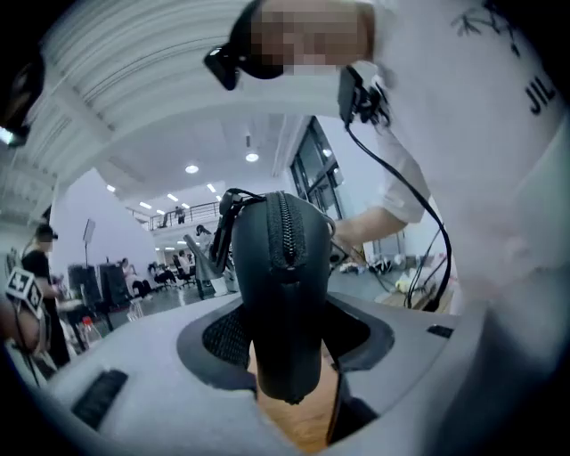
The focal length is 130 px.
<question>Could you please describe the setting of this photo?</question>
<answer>It is a large, bright indoor space with a high white ceiling and several people in the background.</answer>
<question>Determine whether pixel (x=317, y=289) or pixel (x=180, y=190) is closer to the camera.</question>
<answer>Pixel (x=317, y=289).</answer>
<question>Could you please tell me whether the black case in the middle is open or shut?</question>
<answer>The black case is shut.</answer>
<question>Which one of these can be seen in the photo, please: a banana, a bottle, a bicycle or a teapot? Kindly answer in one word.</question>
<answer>Bottle</answer>
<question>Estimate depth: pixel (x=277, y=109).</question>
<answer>4.4 feet.</answer>
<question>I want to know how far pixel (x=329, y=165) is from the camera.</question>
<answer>11.7 feet.</answer>
